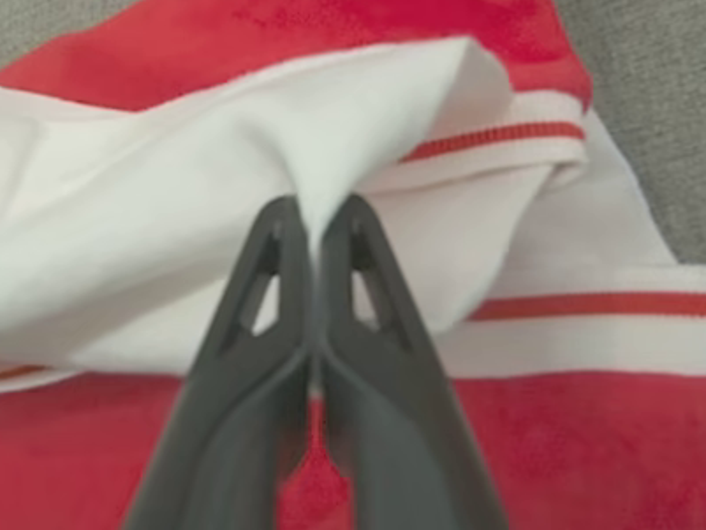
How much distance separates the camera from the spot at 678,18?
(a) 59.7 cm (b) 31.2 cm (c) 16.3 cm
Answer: (c)
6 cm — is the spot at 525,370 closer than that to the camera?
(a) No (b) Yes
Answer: (a)
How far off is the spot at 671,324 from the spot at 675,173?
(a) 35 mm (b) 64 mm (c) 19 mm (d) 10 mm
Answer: (a)
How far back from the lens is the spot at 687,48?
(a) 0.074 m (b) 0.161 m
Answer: (b)
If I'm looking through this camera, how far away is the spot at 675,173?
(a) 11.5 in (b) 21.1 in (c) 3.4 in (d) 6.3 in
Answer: (d)
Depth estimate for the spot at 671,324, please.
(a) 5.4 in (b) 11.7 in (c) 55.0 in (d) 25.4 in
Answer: (a)
